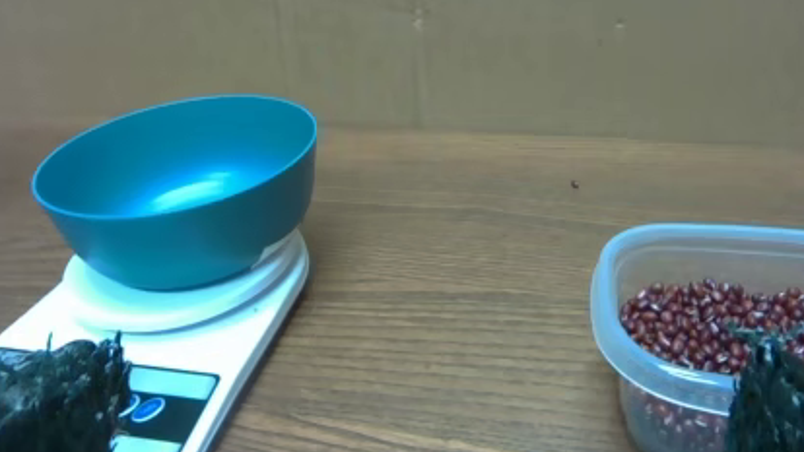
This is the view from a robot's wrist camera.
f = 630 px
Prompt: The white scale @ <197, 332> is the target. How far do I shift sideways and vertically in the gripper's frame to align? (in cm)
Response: Move the gripper 13.4 centimetres to the left and 17.0 centimetres down.

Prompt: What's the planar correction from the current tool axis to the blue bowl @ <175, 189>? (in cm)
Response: The alignment correction needed for the blue bowl @ <175, 189> in the gripper's frame is 18.9 centimetres to the left and 14.6 centimetres down.

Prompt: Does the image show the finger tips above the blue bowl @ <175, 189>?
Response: No.

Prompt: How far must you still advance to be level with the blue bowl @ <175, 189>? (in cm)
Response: About 32.5 centimetres.

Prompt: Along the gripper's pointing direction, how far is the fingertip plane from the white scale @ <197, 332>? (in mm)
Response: Around 202 millimetres forward.

